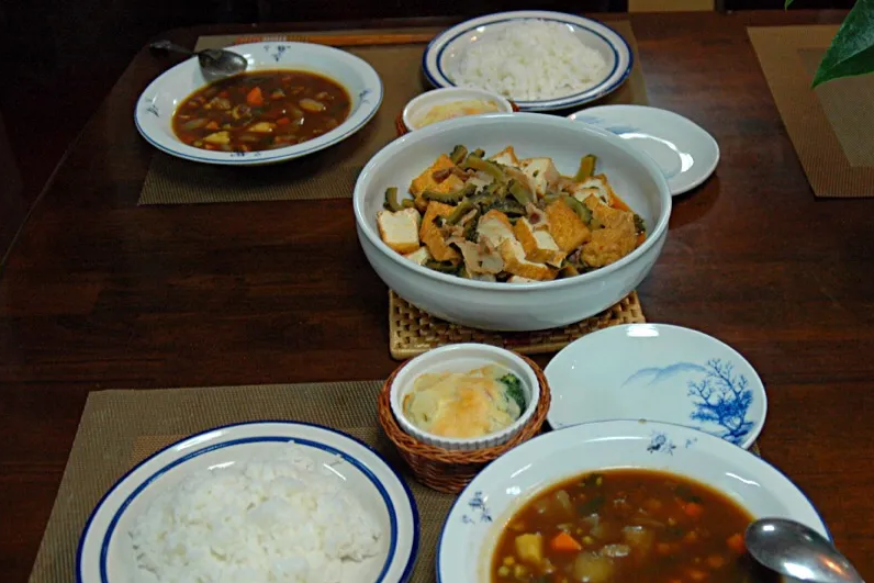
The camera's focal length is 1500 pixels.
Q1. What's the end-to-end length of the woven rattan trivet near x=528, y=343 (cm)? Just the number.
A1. 18.7

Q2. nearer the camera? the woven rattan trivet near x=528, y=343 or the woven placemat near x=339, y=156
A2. woven rattan trivet

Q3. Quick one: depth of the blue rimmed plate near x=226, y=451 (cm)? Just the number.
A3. 96.9

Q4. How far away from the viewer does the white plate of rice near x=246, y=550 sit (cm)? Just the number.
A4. 89.0

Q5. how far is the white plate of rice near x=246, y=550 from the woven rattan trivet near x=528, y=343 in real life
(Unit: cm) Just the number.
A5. 29.1

